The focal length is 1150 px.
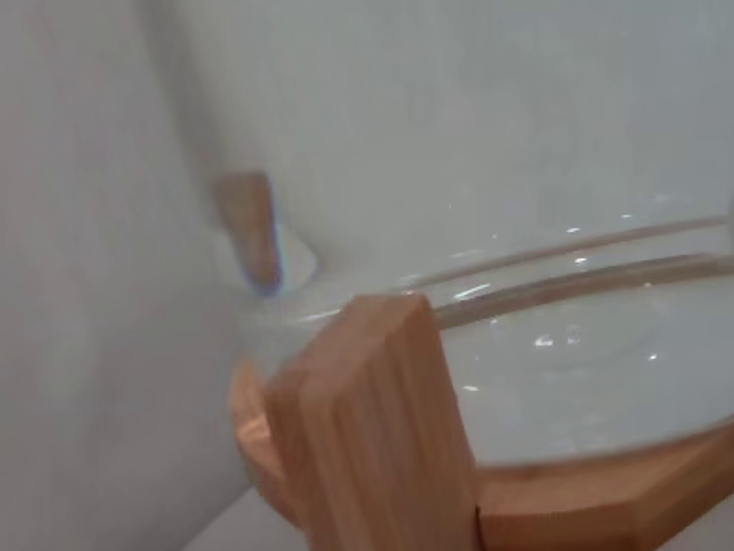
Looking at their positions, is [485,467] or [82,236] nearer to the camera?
[485,467]

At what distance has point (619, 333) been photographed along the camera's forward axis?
0.794 feet

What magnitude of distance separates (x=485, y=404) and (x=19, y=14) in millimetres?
209

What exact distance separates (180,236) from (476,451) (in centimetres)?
21.8

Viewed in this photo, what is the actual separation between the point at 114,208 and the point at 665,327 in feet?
0.693

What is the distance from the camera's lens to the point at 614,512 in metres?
0.194

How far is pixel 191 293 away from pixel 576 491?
9.45 inches

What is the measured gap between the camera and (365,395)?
6.87 inches

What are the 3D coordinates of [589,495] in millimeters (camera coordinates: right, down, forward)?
(38, 37, 197)

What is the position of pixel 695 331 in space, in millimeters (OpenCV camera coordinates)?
(66, 11, 234)

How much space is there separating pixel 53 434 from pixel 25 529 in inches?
1.18

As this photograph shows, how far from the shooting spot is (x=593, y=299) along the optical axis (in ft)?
0.834

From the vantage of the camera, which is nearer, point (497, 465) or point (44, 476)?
point (497, 465)

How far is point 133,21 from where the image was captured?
1.278 ft

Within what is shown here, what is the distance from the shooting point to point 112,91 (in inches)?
15.12

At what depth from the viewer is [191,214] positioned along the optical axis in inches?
16.28

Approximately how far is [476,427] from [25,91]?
0.205 meters

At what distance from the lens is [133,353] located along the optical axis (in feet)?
1.302

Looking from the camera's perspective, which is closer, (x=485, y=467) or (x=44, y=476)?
(x=485, y=467)

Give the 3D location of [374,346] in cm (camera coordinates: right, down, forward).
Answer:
(0.1, 1.1, 17.8)

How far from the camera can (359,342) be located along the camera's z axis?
0.180 metres
